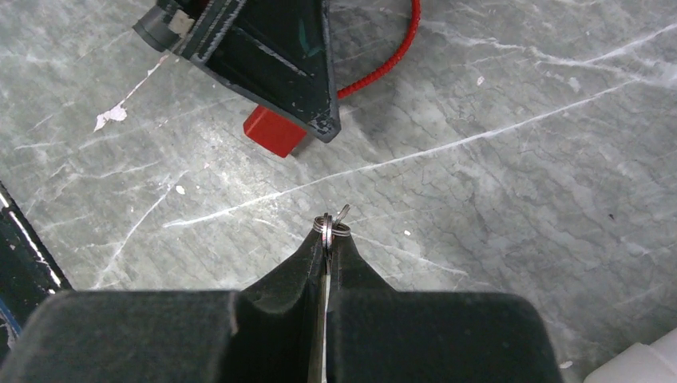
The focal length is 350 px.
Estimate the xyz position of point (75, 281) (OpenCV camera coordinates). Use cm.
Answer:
(-22.6, 7.7, 28.8)

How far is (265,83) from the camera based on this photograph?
0.552 feet

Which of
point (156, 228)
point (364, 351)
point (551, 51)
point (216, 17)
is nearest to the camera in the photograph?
point (364, 351)

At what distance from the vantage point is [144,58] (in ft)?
0.864

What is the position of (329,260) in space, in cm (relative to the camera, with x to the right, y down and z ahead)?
(-0.5, 2.2, 11.0)

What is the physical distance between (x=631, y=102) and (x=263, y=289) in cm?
23.8

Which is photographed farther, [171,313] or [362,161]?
[362,161]

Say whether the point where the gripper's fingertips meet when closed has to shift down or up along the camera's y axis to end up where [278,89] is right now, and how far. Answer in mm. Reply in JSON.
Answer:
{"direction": "up", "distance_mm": 68}

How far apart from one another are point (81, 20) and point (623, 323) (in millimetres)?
443

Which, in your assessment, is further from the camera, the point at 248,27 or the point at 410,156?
the point at 410,156

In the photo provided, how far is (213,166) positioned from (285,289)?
200mm

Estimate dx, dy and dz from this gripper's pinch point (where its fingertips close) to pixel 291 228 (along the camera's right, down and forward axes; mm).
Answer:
(-32, 9, 99)

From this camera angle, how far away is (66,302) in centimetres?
3.3

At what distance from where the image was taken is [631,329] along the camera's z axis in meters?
0.210

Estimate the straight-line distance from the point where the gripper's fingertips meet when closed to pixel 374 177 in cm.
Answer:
9.3

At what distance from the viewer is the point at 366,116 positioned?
233 mm

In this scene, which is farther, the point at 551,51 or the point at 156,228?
the point at 156,228

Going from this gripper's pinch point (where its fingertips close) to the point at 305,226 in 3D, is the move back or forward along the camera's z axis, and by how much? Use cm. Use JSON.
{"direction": "forward", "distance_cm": 9.7}

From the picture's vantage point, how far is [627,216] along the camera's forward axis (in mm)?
207

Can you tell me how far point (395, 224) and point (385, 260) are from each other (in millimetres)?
26

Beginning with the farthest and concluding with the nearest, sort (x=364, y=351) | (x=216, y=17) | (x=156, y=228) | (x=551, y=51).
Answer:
(x=156, y=228), (x=551, y=51), (x=216, y=17), (x=364, y=351)

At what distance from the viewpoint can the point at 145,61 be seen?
263 mm

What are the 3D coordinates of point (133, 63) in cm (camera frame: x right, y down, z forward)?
(-16.3, -9.8, 26.5)

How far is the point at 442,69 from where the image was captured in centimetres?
22.2

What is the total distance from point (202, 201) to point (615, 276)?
0.923ft

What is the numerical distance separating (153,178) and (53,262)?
0.407 ft

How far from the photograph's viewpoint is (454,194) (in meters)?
0.225
